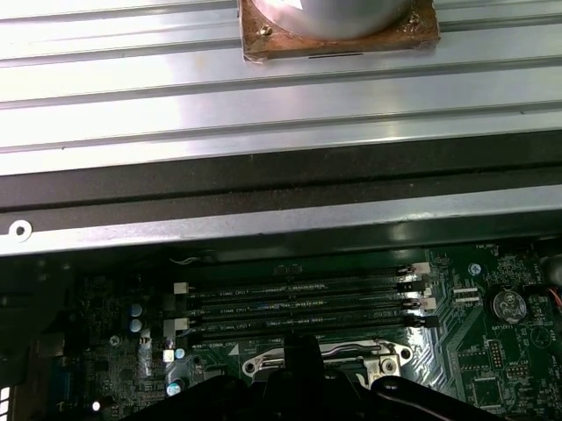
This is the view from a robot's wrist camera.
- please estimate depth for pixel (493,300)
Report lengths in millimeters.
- 211 mm
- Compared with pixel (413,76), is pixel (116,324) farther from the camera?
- No
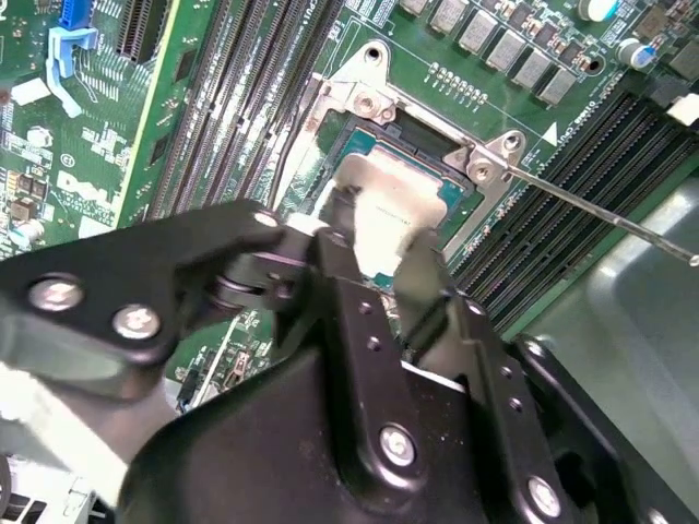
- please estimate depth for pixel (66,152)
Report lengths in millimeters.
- 160 mm
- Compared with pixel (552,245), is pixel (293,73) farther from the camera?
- No
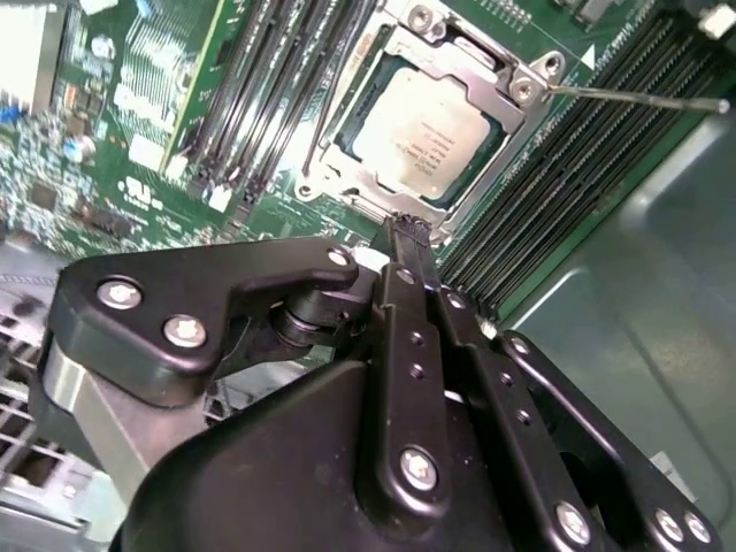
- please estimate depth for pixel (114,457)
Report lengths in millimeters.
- 66 mm
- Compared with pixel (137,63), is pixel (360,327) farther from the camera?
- No
